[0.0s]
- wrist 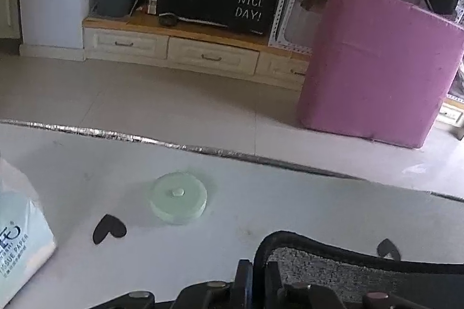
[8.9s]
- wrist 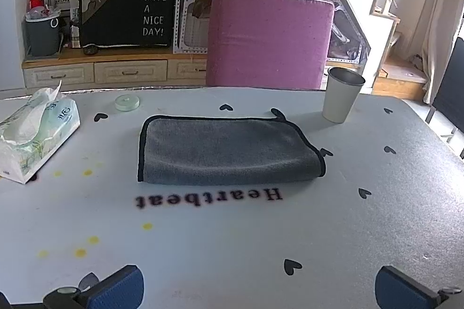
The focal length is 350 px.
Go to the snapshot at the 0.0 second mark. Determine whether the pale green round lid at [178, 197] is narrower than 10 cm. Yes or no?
yes
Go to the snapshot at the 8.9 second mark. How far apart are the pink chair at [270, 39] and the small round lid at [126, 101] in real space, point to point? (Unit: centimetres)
Straight line: 152.2 cm.
